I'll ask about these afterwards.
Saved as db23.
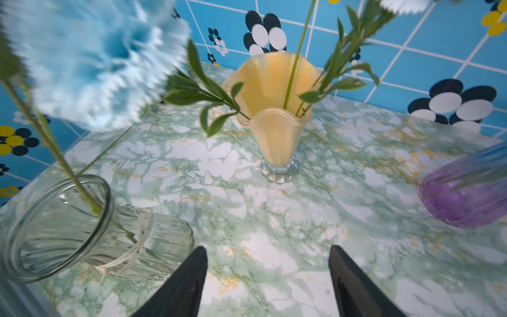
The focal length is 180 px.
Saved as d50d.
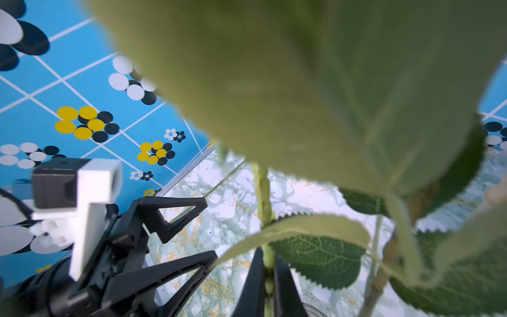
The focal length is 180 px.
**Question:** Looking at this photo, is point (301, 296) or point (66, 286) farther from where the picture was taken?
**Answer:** Point (301, 296)

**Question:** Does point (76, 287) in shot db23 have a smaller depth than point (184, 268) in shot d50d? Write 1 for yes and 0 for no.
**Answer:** 0

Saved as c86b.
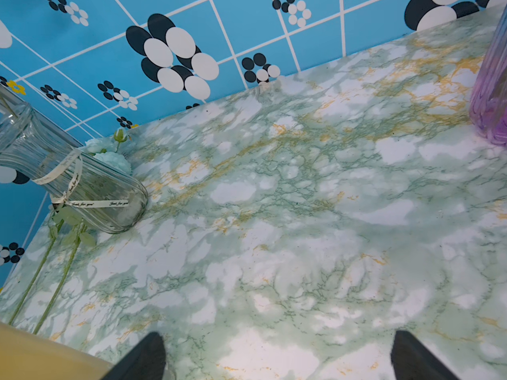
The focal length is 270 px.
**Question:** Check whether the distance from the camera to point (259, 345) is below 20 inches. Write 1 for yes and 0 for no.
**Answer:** 1

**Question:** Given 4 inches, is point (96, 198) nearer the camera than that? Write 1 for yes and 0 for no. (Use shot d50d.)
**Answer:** 0

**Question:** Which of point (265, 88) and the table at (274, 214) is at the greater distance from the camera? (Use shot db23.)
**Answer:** The table at (274, 214)

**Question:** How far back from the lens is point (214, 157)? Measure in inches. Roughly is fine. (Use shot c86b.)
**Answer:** 19 inches

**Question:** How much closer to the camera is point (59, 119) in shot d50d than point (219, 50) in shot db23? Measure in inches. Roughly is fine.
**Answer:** 10 inches

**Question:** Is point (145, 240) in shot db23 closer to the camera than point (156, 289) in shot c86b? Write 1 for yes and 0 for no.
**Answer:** 1

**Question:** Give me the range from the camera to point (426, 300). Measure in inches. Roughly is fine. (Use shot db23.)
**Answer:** 11 inches

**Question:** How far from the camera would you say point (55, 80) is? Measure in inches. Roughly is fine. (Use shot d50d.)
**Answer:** 13 inches

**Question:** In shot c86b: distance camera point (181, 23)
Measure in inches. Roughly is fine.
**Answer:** 19 inches

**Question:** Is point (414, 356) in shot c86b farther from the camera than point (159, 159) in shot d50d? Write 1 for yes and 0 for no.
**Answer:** 0

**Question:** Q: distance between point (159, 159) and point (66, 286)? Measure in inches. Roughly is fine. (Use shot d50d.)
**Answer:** 18 inches

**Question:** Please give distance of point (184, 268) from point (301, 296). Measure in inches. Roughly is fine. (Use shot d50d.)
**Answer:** 11 inches

